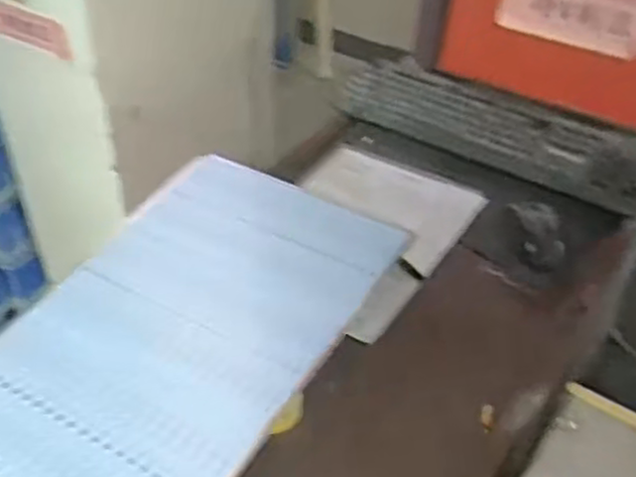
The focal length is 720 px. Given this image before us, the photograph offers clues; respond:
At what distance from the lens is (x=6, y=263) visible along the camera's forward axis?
1683 millimetres

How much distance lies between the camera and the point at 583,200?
902mm

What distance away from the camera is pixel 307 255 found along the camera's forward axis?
81.3 centimetres

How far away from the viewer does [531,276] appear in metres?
0.836

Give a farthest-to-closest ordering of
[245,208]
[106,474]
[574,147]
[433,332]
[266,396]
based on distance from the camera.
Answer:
[574,147]
[245,208]
[433,332]
[266,396]
[106,474]

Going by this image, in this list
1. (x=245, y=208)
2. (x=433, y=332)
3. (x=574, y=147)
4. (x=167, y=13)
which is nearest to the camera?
(x=433, y=332)

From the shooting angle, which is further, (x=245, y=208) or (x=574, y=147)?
(x=574, y=147)

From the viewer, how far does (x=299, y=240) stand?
83.3cm

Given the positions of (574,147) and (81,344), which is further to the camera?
(574,147)

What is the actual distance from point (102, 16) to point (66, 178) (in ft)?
1.570

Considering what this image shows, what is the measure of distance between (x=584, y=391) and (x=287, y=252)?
0.339 metres

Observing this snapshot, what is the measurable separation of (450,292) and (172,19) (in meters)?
1.141

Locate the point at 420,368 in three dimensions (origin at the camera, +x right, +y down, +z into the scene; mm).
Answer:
(102, 132, 733)

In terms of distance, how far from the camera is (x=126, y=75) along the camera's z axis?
1696mm

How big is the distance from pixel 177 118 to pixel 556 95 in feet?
2.973

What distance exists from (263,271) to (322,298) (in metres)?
0.080

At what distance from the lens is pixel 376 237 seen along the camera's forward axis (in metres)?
0.832

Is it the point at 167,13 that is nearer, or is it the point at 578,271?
the point at 578,271

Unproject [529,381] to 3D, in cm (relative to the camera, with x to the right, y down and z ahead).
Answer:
(20.6, 14.2, 72.4)

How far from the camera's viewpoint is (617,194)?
0.902 metres

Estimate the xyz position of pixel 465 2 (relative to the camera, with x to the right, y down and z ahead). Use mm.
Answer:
(194, -313, 1018)

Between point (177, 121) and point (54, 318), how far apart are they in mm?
1050

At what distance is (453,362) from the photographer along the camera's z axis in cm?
72.3
